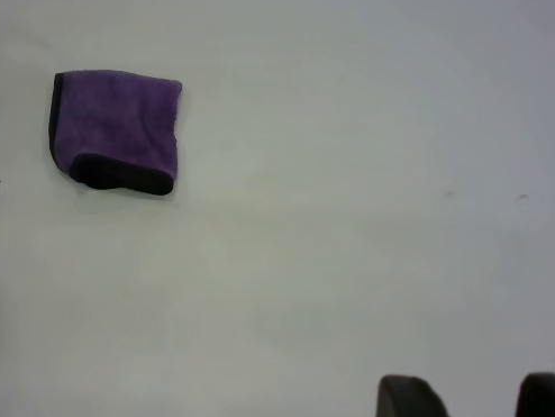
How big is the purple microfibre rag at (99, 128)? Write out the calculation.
Real size ≈ 10.7 cm
Edge pixels: (50, 124), (174, 136)
Size in the image = √((174 - 50)² + (136 - 124)²) = 125 px
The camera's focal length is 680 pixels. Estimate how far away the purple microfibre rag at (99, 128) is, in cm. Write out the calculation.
Depth = focal length · real size / size in the image = 680 · 10.7 / 125 = 58.2 cm
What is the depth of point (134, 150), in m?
0.572
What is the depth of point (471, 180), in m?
0.566
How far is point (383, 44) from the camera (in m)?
0.643
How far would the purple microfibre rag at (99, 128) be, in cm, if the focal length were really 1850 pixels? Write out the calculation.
Depth = focal length · real size / size in the image = 1850 · 10.7 / 125 = 158.4 cm
